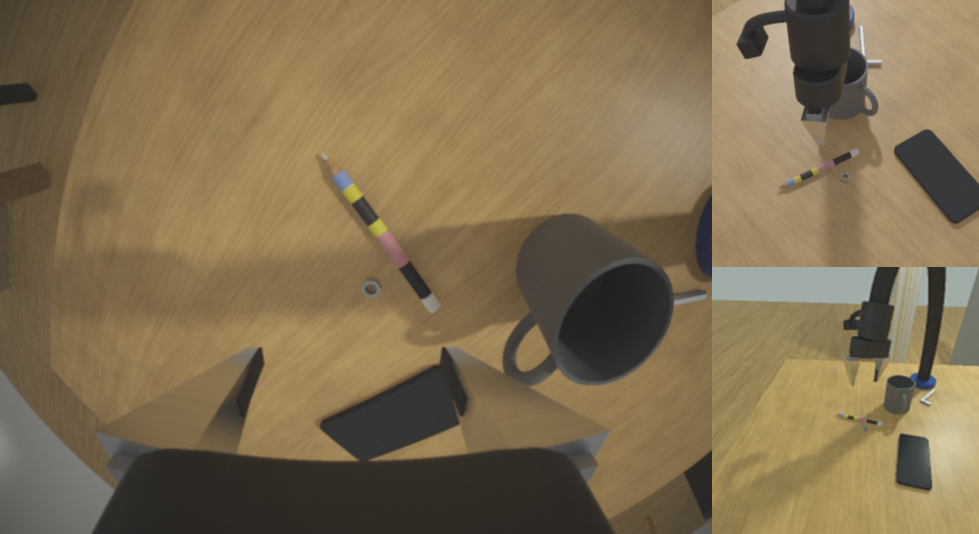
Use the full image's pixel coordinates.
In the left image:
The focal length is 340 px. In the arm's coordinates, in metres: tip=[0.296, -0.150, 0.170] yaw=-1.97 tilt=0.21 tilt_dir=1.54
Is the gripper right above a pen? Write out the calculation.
Pen: pixel (381, 235)
Spot straight below the gripper: (385, 251)
Error right in the image ≈ -0.002 m
Error up in the image ≈ 0.013 m
Image right, in the arm's axes = (cos(yaw), sin(yaw)) = (cos(-1.97), sin(-1.97)) = (-0.389, -0.921)
Image up, in the arm's axes = (-sin(yaw), cos(yaw)) = (0.921, -0.389)
Move = error right × image right + error up × image up = -0.002 × (-0.389, -0.921) + 0.013 × (0.921, -0.389) = (0.013, -0.003) m
Target = tip + move = (0.296, -0.150) + (0.013, -0.003) = (0.309, -0.153) m
Length of the move = √(0.013² + (-0.003)²) = 0.013 m
Lined up (within 0.02 m)? 0.013 < 0.02, so yes
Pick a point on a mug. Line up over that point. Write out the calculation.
Mug: pixel (599, 314)
Spot straight below the gripper: (385, 251)
Error right in the image ≈ 0.161 m
Error up in the image ≈ -0.026 m
Image right, in the arm's axes = (cos(yaw), sin(yaw)) = (cos(-1.97), sin(-1.97)) = (-0.389, -0.921)
Image up, in the arm's axes = (-sin(yaw), cos(yaw)) = (0.921, -0.389)
Move = error right × image right + error up × image up = 0.161 × (-0.389, -0.921) + (-0.026) × (0.921, -0.389) = (-0.087, -0.138) m
Target = tip + move = (0.296, -0.150) + (-0.087, -0.138) = (0.209, -0.288) m
Length of the move = √((-0.087)² + (-0.138)²) = 0.163 m
Lined up to begin with (within 0.02 m)? 0.163 ≥ 0.02, so no
